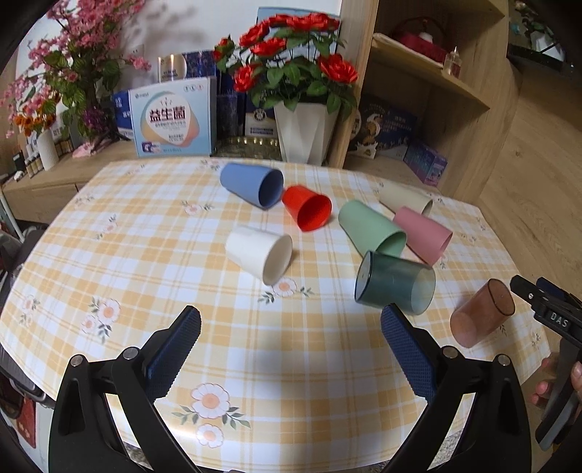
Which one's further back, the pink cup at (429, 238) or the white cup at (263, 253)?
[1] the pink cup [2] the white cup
[1] the pink cup
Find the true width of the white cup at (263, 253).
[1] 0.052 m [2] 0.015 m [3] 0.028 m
[1] 0.052 m
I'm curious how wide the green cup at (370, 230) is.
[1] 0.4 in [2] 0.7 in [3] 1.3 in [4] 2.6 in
[4] 2.6 in
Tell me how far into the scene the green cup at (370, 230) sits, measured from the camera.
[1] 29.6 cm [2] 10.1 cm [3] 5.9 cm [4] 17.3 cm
[1] 29.6 cm
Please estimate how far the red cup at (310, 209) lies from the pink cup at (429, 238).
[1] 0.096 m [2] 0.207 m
[2] 0.207 m
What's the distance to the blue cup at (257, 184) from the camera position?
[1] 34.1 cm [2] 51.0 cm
[1] 34.1 cm
